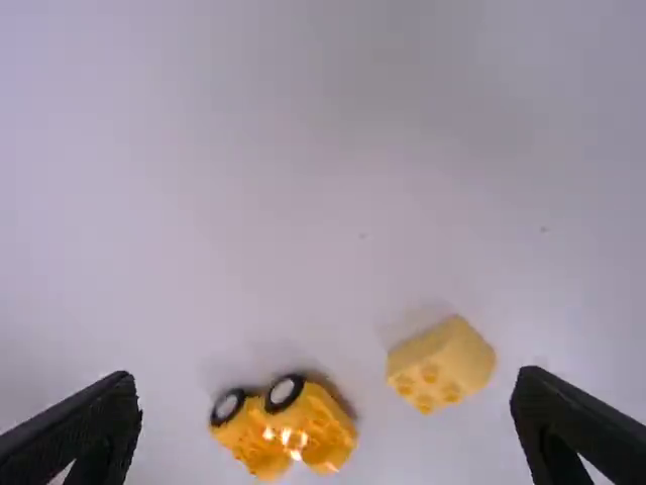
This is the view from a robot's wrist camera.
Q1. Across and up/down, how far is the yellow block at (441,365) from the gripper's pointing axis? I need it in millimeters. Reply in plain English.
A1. To line the gripper up with the yellow block at (441,365) in its own frame, it should move 56 mm right and 63 mm down.

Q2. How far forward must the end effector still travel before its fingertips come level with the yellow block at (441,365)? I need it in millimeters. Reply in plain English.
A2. The yellow block at (441,365) lies ahead of the gripper tips, along the gripper axis, by 79 mm.

